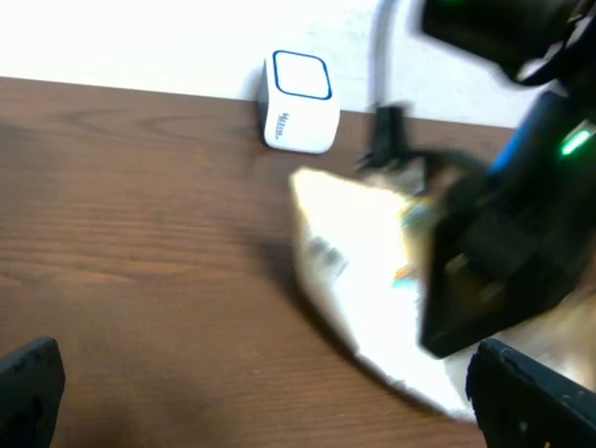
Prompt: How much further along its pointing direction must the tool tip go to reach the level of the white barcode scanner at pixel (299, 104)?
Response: about 42.4 centimeters

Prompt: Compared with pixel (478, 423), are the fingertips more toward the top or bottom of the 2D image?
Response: top

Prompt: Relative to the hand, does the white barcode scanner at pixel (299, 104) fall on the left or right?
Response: right

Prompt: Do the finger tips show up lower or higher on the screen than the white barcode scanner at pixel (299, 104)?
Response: lower

